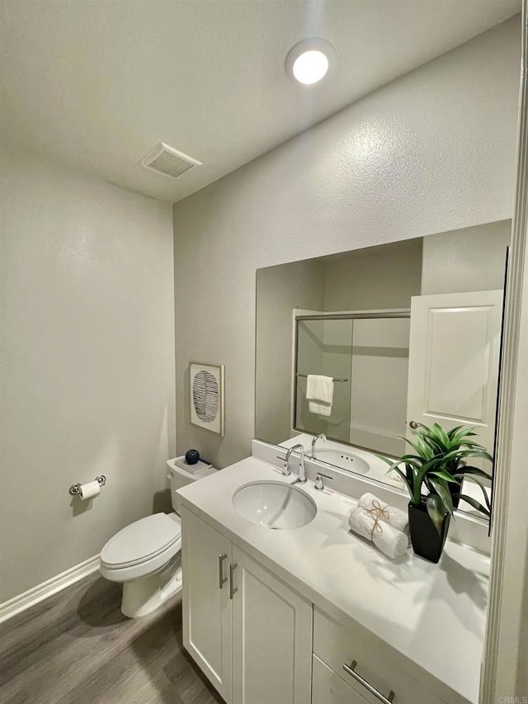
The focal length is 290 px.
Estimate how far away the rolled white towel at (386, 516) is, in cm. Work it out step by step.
Opposite edges: (359, 499), (408, 524)
Real size ≈ 19.6 cm
Apparent size = sqrt((408 - 359)^2 + (524 - 499)^2) = 55 px
Distance = focal length * real size / apparent size = 290 * 19.6 / 55 = 103.3 cm
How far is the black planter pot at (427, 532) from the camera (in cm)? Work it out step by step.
Opposite edges: (424, 504), (424, 560)
Real size ≈ 17.6 cm
Apparent size = 560 - 504 = 56 px
Distance = focal length * real size / apparent size = 290 * 17.6 / 56 = 91.1 cm
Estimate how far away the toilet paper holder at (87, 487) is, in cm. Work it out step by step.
Opposite edges: (69, 493), (106, 480)
Real size ≈ 23.8 cm
Apparent size = sqrt((106 - 69)^2 + (493 - 480)^2) = 39 px
Distance = focal length * real size / apparent size = 290 * 23.8 / 39 = 177.0 cm
